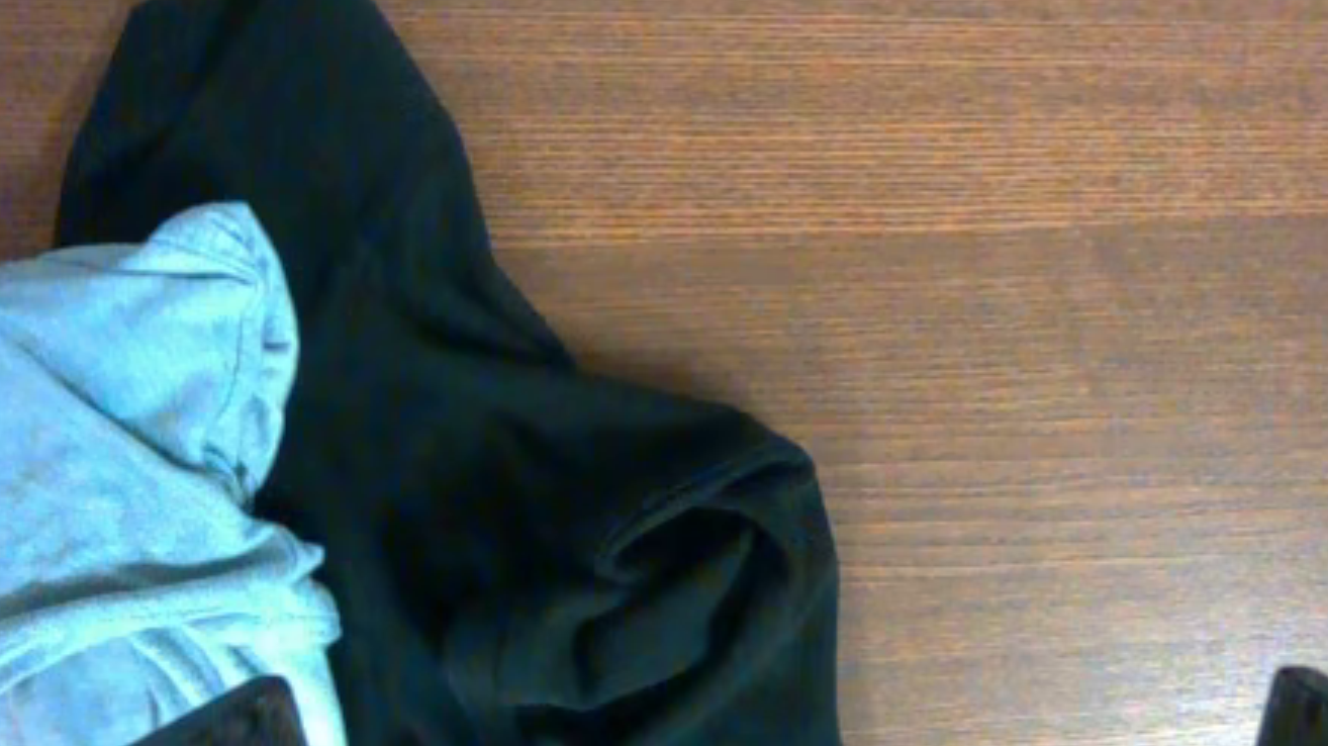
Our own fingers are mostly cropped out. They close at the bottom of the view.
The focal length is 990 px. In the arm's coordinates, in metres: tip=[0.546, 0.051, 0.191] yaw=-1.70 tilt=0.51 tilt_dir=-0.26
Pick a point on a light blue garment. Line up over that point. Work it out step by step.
Light blue garment: at (65, 589)
Spot straight below the gripper: (738, 536)
Error right in the image ≈ -0.163 m
Error up in the image ≈ -0.012 m
Image right, in the arm's axes = (cos(yaw), sin(yaw)) = (cos(-1.70), sin(-1.70)) = (-0.129, -0.992)
Image up, in the arm's axes = (-sin(yaw), cos(yaw)) = (0.992, -0.129)
Move = error right · image right + error up · image up = -0.163 · (-0.129, -0.992) + (-0.012) · (0.992, -0.129) = (0.009, 0.163) m
Target = tip + move = (0.546, 0.051) + (0.009, 0.163) = (0.555, 0.214) m
Distance to move = √(0.009² + 0.163²) = 0.163 m
Already lined up (within 0.02 m)? 0.163 ≥ 0.02, so no
